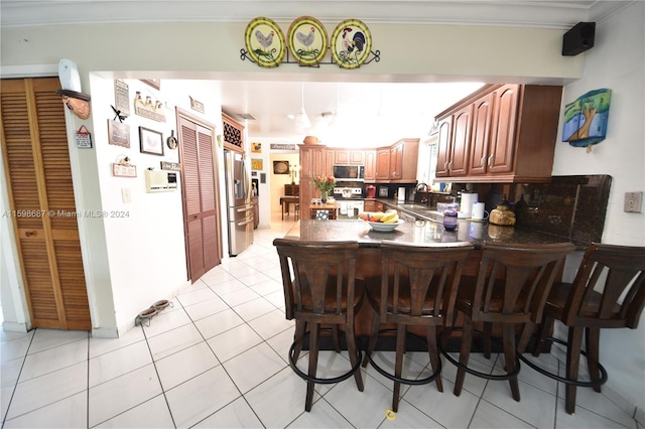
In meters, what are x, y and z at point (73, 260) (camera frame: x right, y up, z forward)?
(-2.06, -0.38, 1.83)

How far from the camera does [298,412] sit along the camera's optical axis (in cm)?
129

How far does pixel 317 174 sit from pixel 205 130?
3.00 m

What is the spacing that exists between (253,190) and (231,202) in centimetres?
223

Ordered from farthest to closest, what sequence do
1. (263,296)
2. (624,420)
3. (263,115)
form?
(263,115), (263,296), (624,420)

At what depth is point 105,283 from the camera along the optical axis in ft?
5.91

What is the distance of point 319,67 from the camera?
1581 mm

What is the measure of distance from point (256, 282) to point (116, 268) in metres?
1.47

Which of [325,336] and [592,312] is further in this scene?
[325,336]

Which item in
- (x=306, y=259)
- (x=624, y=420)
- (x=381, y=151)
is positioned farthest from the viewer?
(x=381, y=151)

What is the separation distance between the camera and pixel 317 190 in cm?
562

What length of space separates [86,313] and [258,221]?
451 centimetres

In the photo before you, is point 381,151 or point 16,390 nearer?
point 16,390

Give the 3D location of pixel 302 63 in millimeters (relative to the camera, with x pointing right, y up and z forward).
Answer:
(-138, 1056, 1551)

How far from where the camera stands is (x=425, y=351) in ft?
5.81

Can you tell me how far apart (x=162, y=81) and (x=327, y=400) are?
3.21m

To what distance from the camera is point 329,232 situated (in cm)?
182

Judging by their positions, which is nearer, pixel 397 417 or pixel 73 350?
pixel 397 417

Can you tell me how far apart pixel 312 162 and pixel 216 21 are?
162 inches

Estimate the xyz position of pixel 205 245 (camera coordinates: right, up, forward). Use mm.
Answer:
(-1675, -438, 3156)

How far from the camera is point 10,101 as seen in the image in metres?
1.67

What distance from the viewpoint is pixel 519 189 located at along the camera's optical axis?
2.17m

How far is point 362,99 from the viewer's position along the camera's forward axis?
10.6ft
